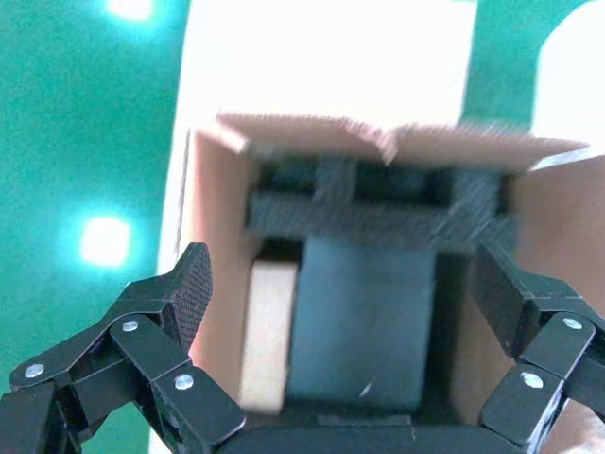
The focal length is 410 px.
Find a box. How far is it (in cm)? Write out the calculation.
Position in the image: (271, 331)
Endpoints: (259, 412), (275, 262)
Size in the image = √((275 - 259)² + (412 - 262)²) = 151 px
Real size ≈ 17.4 cm
Distance from the camera = focal length × real size / size in the image = 410 × 17.4 / 151 = 47.2 cm
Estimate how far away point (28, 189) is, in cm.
50.7
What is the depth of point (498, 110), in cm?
45.0
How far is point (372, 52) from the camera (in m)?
0.46
